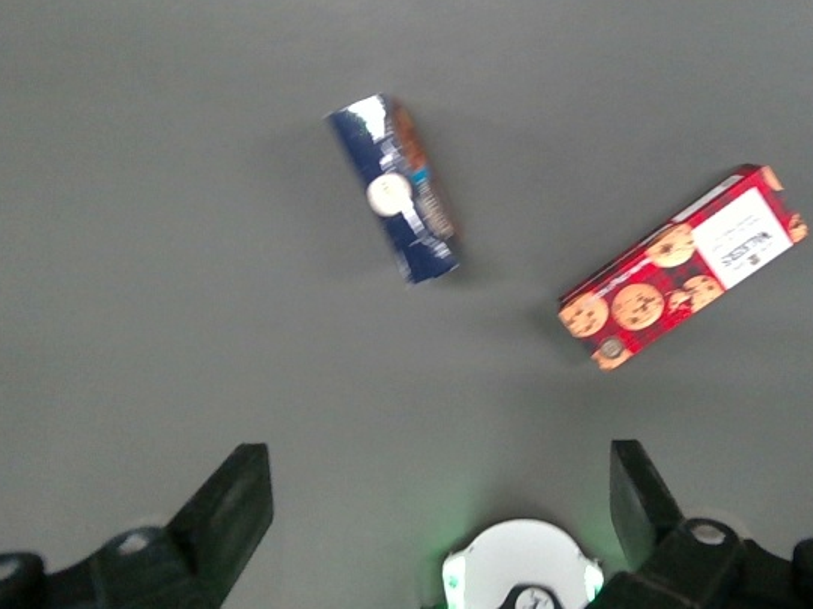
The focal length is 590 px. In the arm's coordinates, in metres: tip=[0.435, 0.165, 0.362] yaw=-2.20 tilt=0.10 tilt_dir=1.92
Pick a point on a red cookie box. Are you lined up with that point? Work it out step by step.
Red cookie box: at (682, 263)
Where the gripper would land: (487, 203)
Gap right in the picture ~ 0.183 m
Gap up in the picture ~ -0.052 m
Picture right, in the arm's axes = (cos(yaw), sin(yaw)) = (cos(-2.20), sin(-2.20)) = (-0.589, -0.808)
Picture up, in the arm's axes = (-sin(yaw), cos(yaw)) = (0.808, -0.589)
Move = gap right * picture right + gap up * picture up = 0.183 * (-0.589, -0.808) + (-0.052) * (0.808, -0.589) = (-0.150, -0.117) m
Target = tip + move = (0.435, 0.165) + (-0.150, -0.117) = (0.285, 0.048) m
Distance to move = sqrt((-0.150)**2 + (-0.117)**2) = 0.190 m
Lined up (within 0.02 m)? 0.190 >= 0.02, so no
